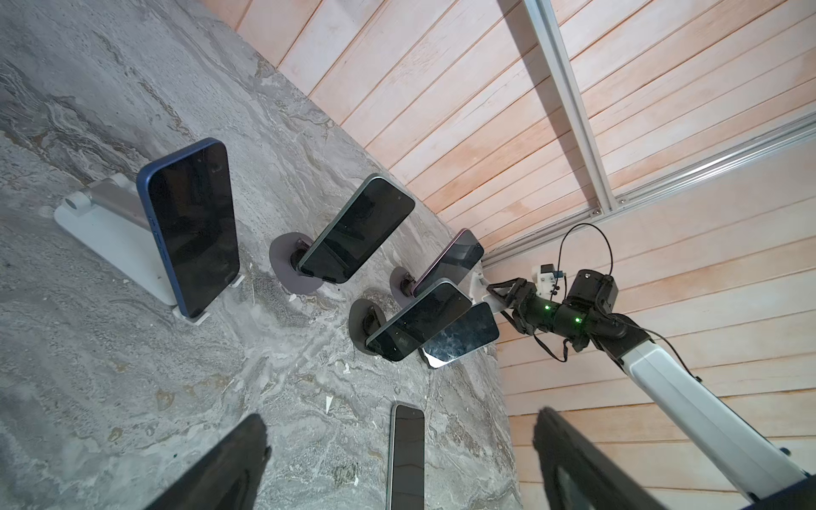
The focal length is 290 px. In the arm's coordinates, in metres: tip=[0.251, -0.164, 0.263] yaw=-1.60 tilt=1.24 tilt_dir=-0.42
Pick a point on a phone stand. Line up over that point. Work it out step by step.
Phone stand: pixel (290, 245)
Going straight down, the gripper lands at: (165, 458)
Gap right in the image ≈ 0.055 m
Gap up in the image ≈ 0.233 m
Image right, in the arm's axes = (cos(yaw), sin(yaw)) = (cos(-1.60), sin(-1.60)) = (-0.029, -1.000)
Image up, in the arm's axes = (-sin(yaw), cos(yaw)) = (1.000, -0.029)
Move = gap right × image right + gap up × image up = 0.055 × (-0.029, -1.000) + 0.233 × (1.000, -0.029) = (0.231, -0.062) m
New position = tip + move = (0.251, -0.164) + (0.231, -0.062) = (0.482, -0.226) m
Length of the move = √(0.231² + (-0.062)²) = 0.239 m
Lined up to begin with (within 0.02 m)? 0.239 ≥ 0.02, so no
